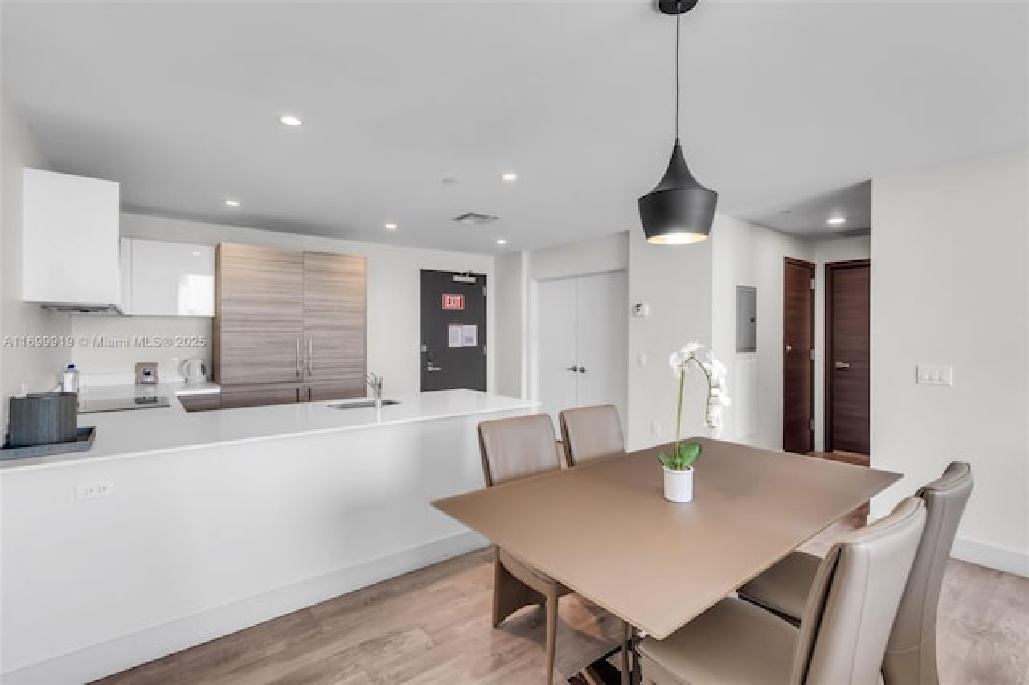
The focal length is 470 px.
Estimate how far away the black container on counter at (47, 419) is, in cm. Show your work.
Opposite edges: (8, 419), (77, 419)
True size ~ 27.7 cm
Apparent size = 77 - 8 = 69 px
Depth = focal length * true size / apparent size = 470 * 27.7 / 69 = 188.7 cm
